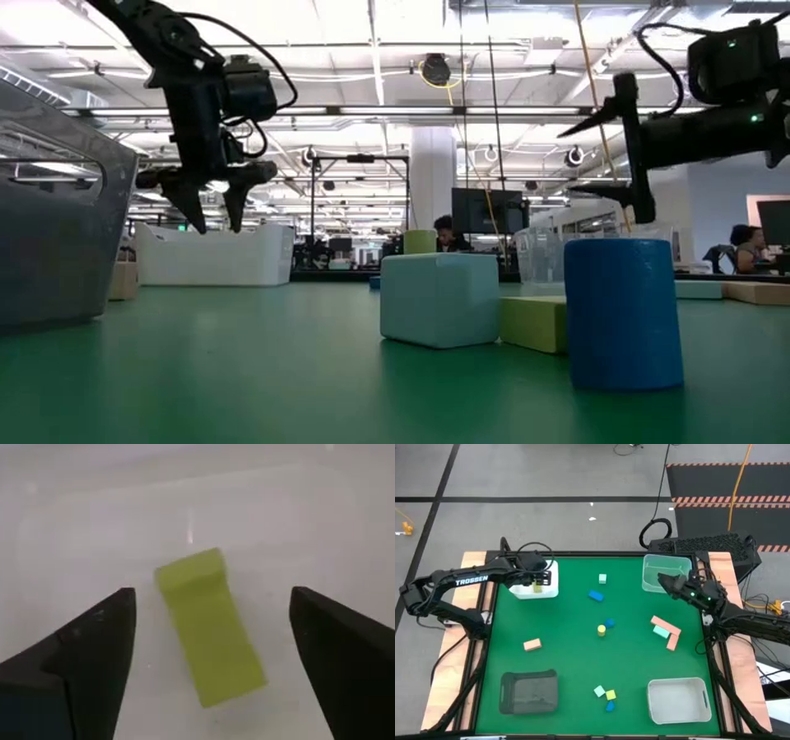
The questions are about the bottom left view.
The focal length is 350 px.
How far should the jaws open to grab the lime bar at pixel column 208, row 633, in mm? Answer: 29 mm
distance from camera to the lime bar at pixel column 208, row 633, in mm? Answer: 162 mm
longest dimension the lime bar at pixel column 208, row 633
Use mm. Answer: 68 mm
